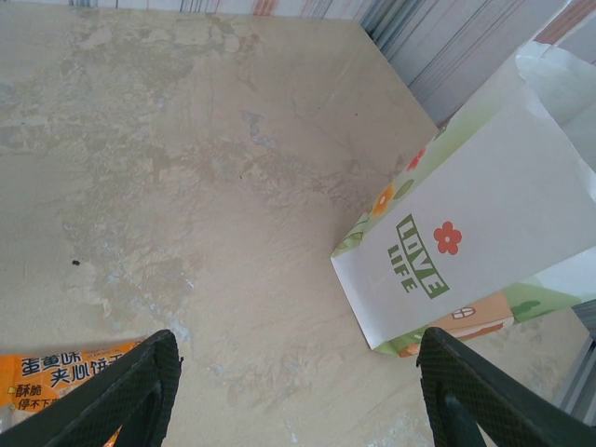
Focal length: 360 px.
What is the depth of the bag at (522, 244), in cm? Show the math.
Real span ~ 16.0 cm
Edge pixels: (422, 149), (582, 301)
Apparent span = sqrt((582 - 422)**2 + (301 - 149)**2) = 221 px
Depth = focal length * real span / apparent span = 360 * 16.0 / 221 = 26.1 cm
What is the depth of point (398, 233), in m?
0.331
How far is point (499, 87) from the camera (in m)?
0.250
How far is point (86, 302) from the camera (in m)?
0.287
